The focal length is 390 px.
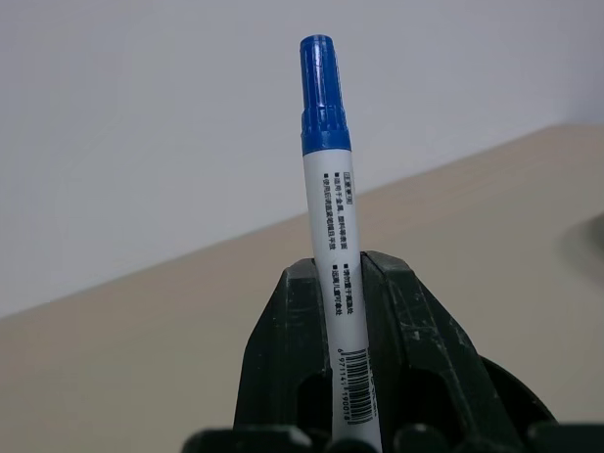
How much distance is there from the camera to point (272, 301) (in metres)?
0.075

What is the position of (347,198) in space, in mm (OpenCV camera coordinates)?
(11, -7, 92)

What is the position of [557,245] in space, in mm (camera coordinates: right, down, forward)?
(241, 18, 361)

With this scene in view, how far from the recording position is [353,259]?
91 mm

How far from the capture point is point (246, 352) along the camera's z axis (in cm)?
6.6

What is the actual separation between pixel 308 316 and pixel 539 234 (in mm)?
400

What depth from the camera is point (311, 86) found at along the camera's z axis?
0.307 feet

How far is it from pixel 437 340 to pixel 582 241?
0.379 m

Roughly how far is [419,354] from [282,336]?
2.2 cm

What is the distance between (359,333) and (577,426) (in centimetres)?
4.6

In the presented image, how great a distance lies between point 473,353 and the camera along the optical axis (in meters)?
0.061

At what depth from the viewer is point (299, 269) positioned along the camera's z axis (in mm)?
87

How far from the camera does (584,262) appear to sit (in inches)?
12.81

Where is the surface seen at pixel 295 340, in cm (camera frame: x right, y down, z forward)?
(-0.1, 1.9, 6.4)

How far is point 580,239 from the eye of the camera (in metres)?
0.359

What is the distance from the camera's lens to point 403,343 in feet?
0.206

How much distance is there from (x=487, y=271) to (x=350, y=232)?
1.006 ft
